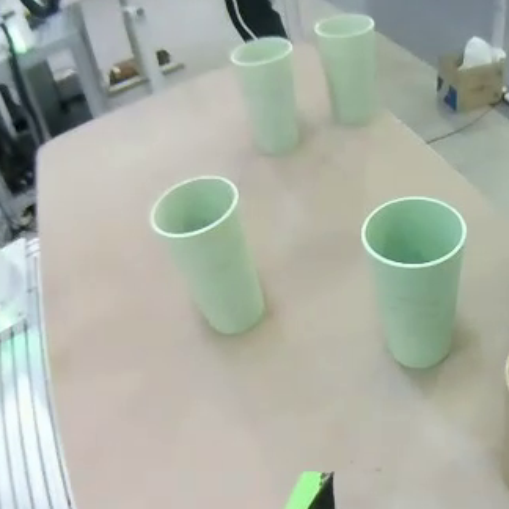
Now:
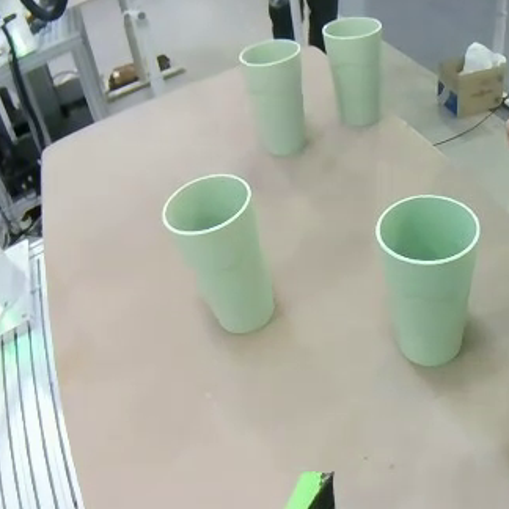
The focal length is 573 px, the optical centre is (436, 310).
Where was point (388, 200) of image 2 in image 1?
[376, 201]
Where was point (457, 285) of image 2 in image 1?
[444, 288]
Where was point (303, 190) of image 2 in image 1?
[296, 190]
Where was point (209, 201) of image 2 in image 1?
[197, 204]
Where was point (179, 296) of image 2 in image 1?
[171, 295]
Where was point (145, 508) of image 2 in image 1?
[135, 508]
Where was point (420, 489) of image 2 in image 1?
[406, 492]
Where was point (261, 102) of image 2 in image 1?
[254, 101]
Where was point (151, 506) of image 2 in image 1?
[141, 506]
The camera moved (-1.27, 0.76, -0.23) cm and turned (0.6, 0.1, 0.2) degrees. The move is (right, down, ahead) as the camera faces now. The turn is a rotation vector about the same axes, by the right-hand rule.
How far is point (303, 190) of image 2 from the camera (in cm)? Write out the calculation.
In image 1: (296, 190)
Lens distortion: too large to triangulate
Estimated depth ~ 78.6 cm
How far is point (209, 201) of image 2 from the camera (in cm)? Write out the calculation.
In image 1: (197, 204)
Lens distortion: too large to triangulate
Estimated depth ~ 55.8 cm
